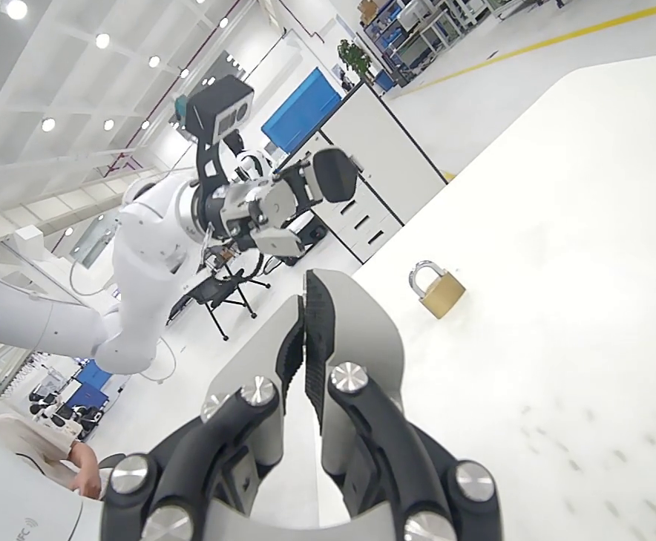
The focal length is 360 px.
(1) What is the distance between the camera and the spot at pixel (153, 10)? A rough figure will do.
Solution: ~4.16 metres
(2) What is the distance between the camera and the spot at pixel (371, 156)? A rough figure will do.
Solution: ~1.94 metres
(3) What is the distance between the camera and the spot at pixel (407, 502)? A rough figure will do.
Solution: ~0.06 metres
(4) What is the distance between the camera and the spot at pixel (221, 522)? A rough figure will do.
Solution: ~0.06 metres
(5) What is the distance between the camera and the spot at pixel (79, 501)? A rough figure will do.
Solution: ~0.34 metres
